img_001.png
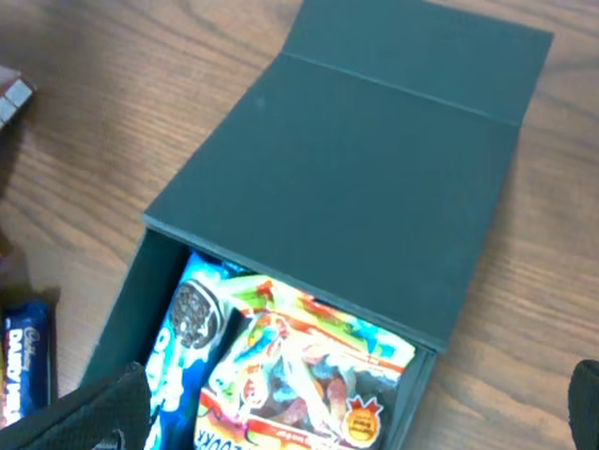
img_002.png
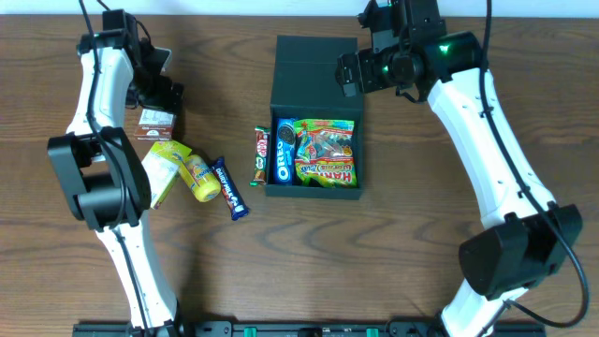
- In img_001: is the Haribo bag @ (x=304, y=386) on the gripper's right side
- No
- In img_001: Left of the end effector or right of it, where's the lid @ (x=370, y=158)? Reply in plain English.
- Easy: right.
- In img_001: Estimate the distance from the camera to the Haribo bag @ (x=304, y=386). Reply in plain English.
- Looks like 29.6 cm.
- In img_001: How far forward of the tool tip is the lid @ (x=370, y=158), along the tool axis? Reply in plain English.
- Approx. 22.1 cm.
